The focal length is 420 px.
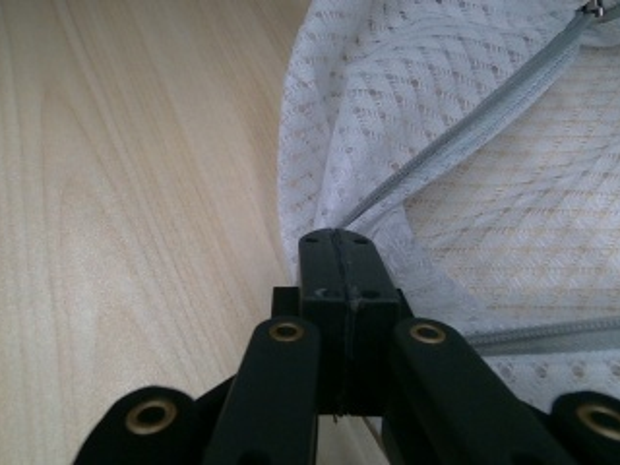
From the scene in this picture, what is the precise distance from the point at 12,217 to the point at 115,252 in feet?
0.12

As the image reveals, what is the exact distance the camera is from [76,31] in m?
0.15

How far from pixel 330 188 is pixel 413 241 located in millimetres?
25

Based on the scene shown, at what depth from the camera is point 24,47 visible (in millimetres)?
150

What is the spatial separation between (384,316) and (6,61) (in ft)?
0.54

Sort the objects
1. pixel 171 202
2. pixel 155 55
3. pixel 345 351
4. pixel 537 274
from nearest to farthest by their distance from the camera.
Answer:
pixel 345 351
pixel 537 274
pixel 171 202
pixel 155 55

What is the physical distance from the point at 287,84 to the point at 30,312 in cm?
9.8

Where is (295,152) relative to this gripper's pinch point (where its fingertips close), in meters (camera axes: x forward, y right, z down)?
(0.005, -0.008, -0.029)

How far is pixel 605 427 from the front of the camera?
0.181 ft

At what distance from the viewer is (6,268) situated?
0.12 metres

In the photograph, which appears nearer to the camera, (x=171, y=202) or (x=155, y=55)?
(x=171, y=202)

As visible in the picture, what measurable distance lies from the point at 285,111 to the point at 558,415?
9.8 centimetres

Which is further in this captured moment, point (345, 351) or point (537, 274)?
point (537, 274)

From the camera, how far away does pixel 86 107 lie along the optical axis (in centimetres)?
13.9

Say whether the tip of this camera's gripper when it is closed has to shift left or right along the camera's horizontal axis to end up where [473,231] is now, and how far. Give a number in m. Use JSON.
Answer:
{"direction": "right", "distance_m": 0.038}

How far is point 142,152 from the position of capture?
5.18 inches

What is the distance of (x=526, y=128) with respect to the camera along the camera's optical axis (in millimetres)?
127

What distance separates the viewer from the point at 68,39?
152 mm

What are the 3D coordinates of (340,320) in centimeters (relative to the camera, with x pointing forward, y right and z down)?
(7.5, 0.5, 1.6)

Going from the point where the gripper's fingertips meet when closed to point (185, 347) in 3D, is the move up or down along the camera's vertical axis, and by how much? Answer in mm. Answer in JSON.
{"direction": "down", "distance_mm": 23}

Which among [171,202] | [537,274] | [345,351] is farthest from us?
[171,202]

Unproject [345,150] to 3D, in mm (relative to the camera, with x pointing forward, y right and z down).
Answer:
(118, 10, -23)

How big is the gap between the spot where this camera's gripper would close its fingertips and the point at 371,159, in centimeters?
3.0

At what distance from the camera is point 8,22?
0.510 feet

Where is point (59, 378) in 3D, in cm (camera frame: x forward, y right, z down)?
(10.3, -6.3, 3.7)

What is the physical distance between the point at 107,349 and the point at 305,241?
0.06m

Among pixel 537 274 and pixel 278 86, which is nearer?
pixel 537 274
